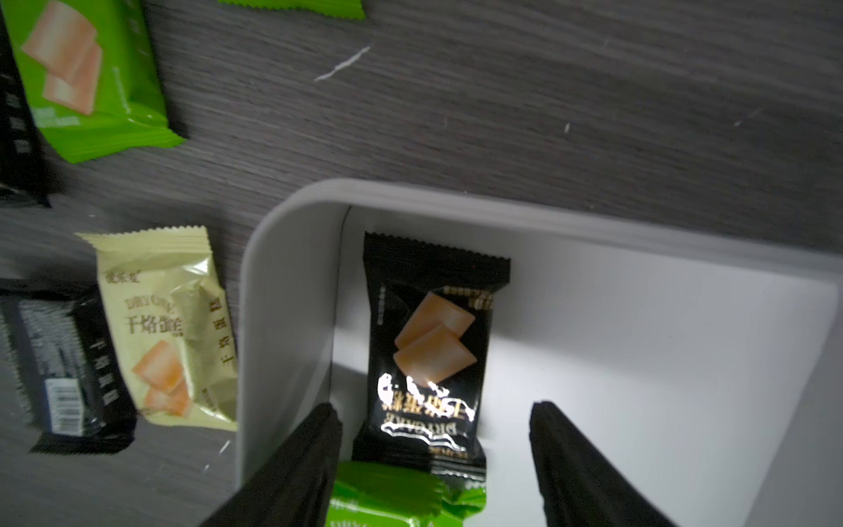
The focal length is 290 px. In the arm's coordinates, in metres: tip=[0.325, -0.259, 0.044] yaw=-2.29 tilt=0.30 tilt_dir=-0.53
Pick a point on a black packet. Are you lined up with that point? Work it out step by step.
Black packet: at (428, 347)
Spot straight below the gripper: (427, 395)
Offset right in the picture: about 0.000 m
Offset up in the picture: about 0.018 m
Picture right, in the arm's axes = (cos(yaw), sin(yaw)) = (cos(-2.29), sin(-2.29)) = (-0.659, -0.752)
Picture up, in the arm's axes = (-sin(yaw), cos(yaw)) = (0.752, -0.659)
Move = offset right * picture right + offset up * picture up = 0.000 * (-0.659, -0.752) + 0.018 * (0.752, -0.659) = (0.014, -0.012) m
Target = tip + move = (0.325, -0.259) + (0.014, -0.012) = (0.339, -0.271) m
Distance to move = sqrt(0.014^2 + (-0.012)^2) = 0.018 m
Lined up (within 0.02 m)? 0.018 < 0.02, so yes
